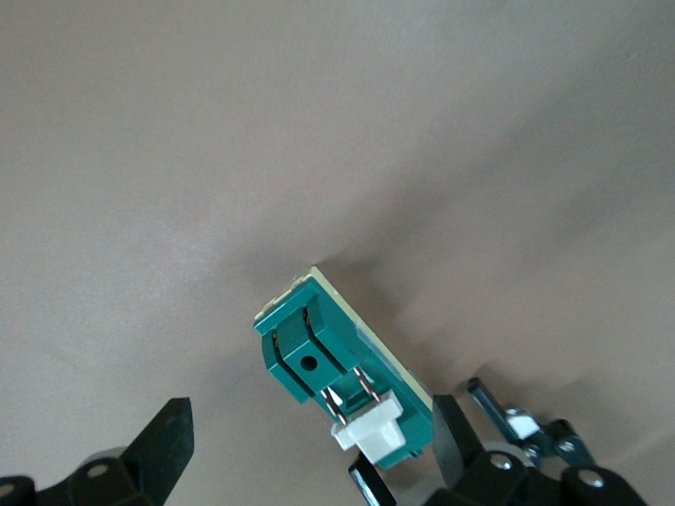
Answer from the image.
What's the range from the camera to the switch at (x=334, y=369) (centimetres)?
Answer: It's 20.5 cm away.
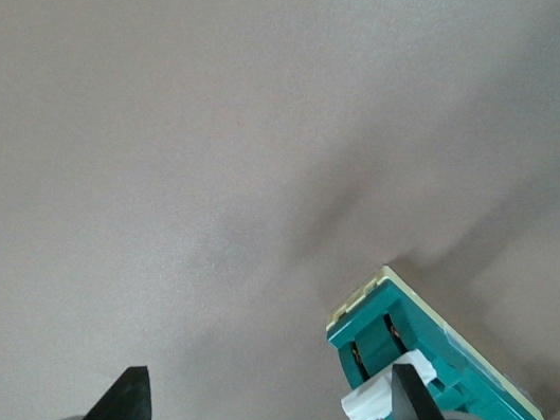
What's the range from the camera to the point at (x=182, y=252) (centimetres)?
Answer: It's 23.4 cm away.
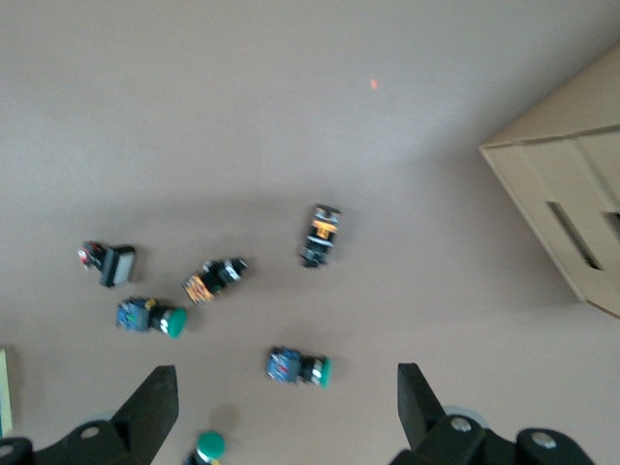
What's the range from the camera to the green-capped button at (x=297, y=368) (centimetres)?
Answer: It's 46.9 cm away.
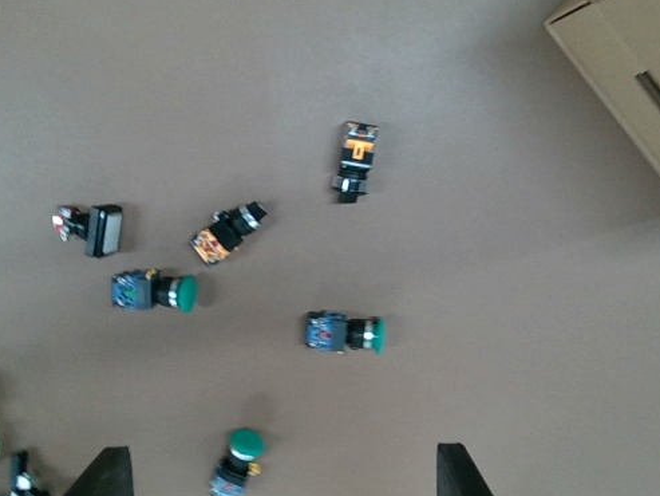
What's the range from the camera to the green-capped button at (x=241, y=460) (centimetres)?
Answer: It's 54.8 cm away.
